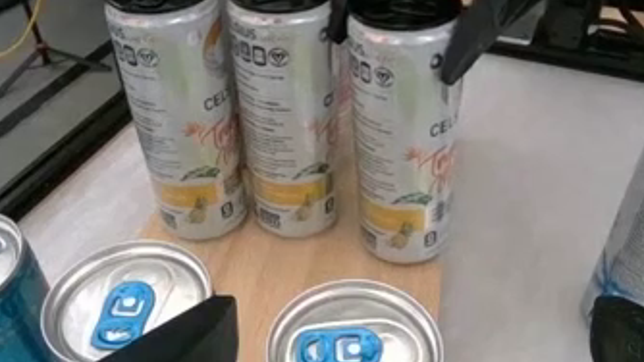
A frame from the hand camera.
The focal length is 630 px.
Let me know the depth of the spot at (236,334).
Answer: 10.3 cm
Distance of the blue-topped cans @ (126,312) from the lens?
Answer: 18.9 cm
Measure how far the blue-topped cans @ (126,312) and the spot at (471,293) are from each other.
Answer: 27.9 cm
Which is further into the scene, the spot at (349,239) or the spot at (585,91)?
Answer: the spot at (585,91)
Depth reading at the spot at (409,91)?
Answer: 30.2 cm
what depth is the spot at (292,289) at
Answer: 36.3 cm
